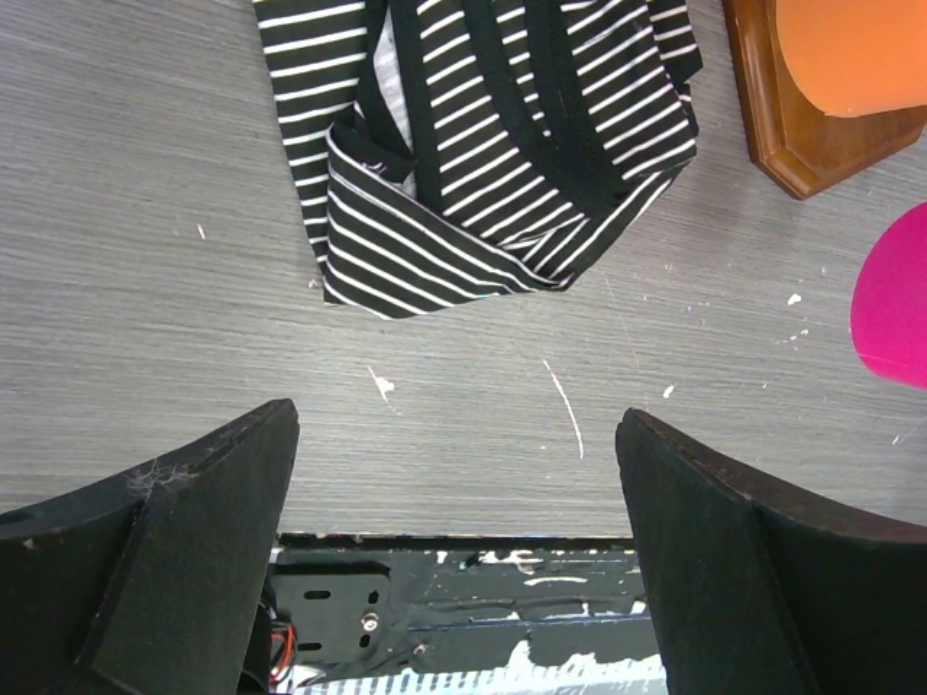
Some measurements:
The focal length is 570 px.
Operator: How far ahead of the fingertips is the striped cloth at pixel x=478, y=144, measured along the gripper's pointing direction?
[a] 11.3 inches
[b] 6.7 inches
Robot: b
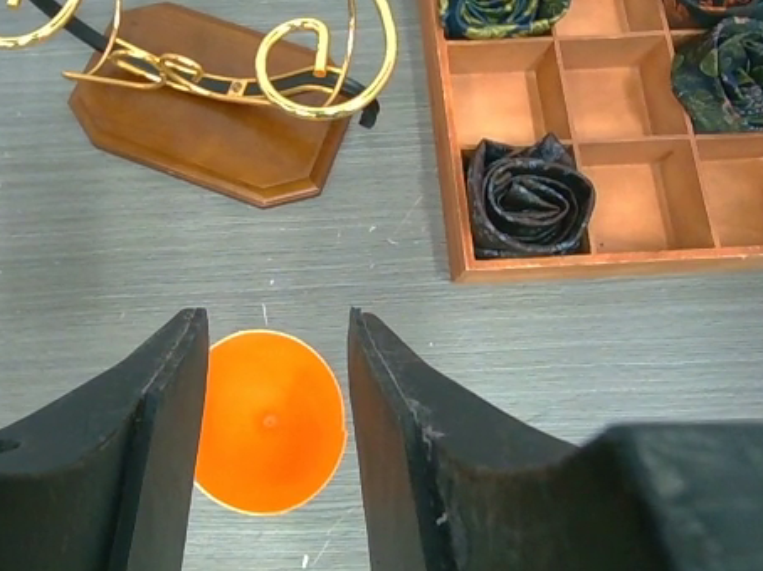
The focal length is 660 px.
Operator: How far ahead of the fingertips is the tray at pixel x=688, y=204, measured along the gripper's pointing direction?
[a] 4.6 inches
[b] 19.6 inches
[c] 40.4 inches
[d] 9.6 inches
Robot: d
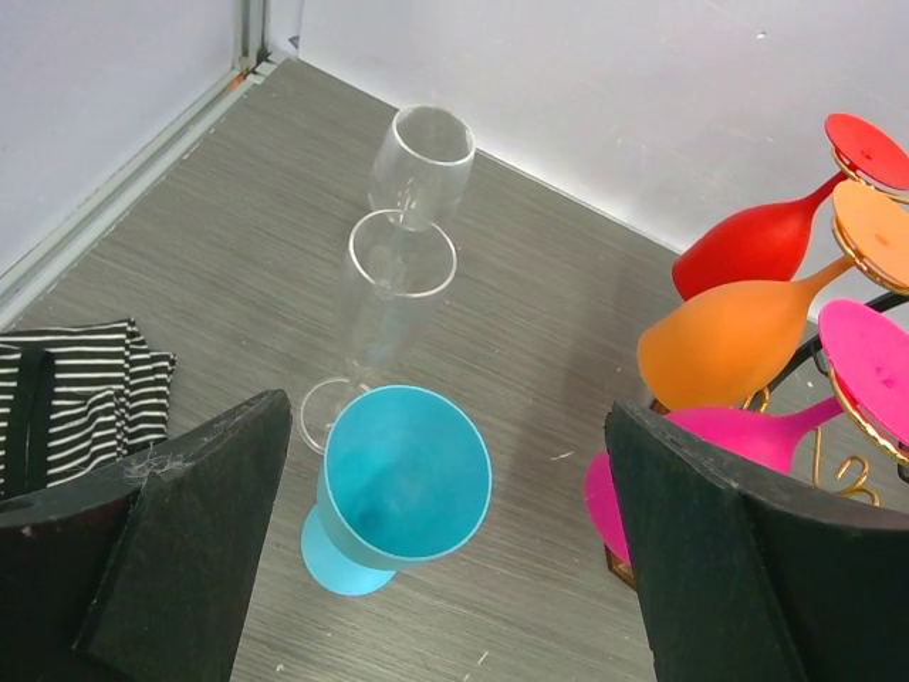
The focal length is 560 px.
Operator: How far ahead of the fingertips is the striped cloth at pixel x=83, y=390, measured along the gripper's pointing direction?
[a] 5.2 inches
[b] 15.4 inches
[c] 3.1 inches
[d] 9.0 inches
Robot: a
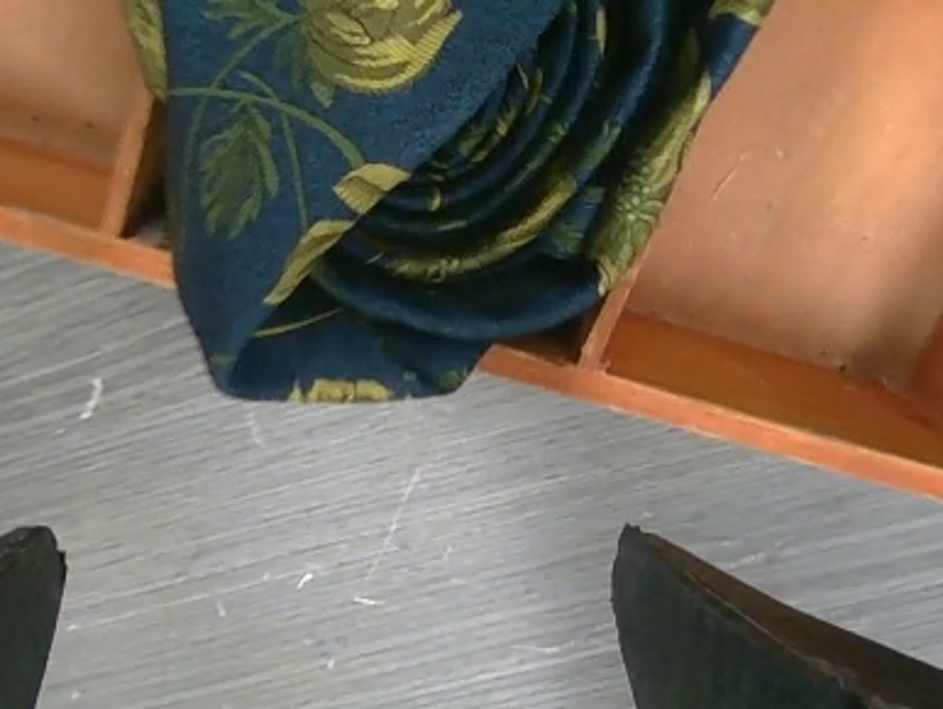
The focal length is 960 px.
Operator: How far ahead of the fingertips is the blue patterned fabric roll at pixel x=438, y=59, measured along the gripper's pointing direction?
[a] 2.2 inches
[b] 3.3 inches
[c] 1.5 inches
Robot: c
